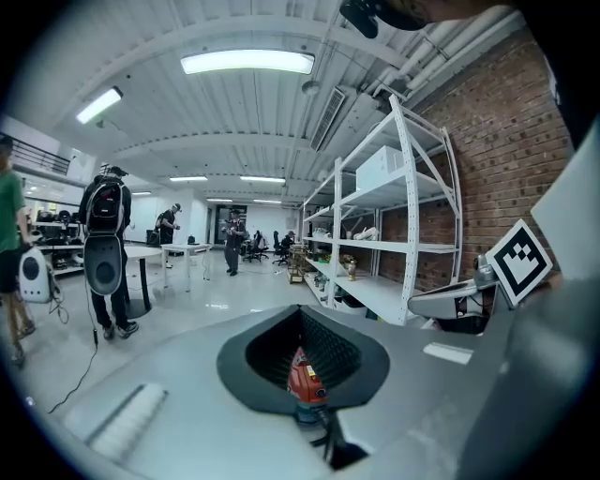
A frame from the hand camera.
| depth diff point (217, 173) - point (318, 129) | 1.97 m |
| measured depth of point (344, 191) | 2.23 m |
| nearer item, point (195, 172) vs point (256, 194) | point (195, 172) |
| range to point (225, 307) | 1.69 m |
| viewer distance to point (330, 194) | 2.59 m |
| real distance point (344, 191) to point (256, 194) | 3.95 m |
